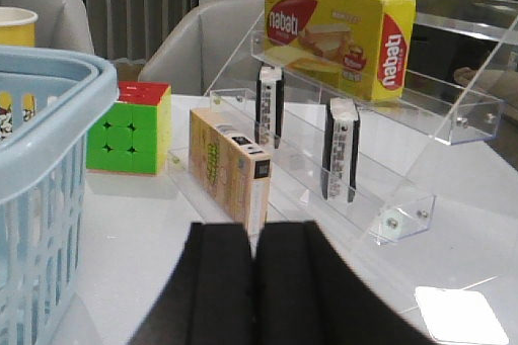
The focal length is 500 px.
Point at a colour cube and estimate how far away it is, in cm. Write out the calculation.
Location: (130, 141)
Edges: (127, 171), (132, 82)
Size in the image = √((132 - 127)² + (171 - 82)²) = 89 px
Physical size ≈ 11.4 cm
Depth = focal length · physical size / size in the image = 500 · 11.4 / 89 = 64.0 cm
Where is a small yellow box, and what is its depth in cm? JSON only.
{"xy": [342, 35], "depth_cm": 46.6}
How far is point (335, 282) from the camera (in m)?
0.089
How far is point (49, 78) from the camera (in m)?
0.377
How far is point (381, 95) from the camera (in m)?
0.449
